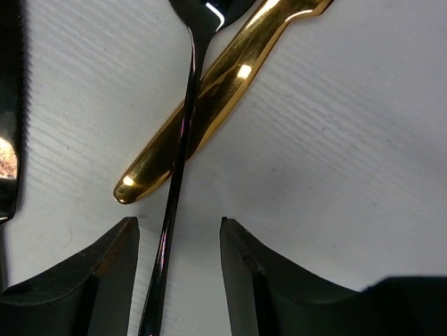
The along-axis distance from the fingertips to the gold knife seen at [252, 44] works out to 34 millimeters.
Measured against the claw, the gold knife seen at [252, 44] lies right.
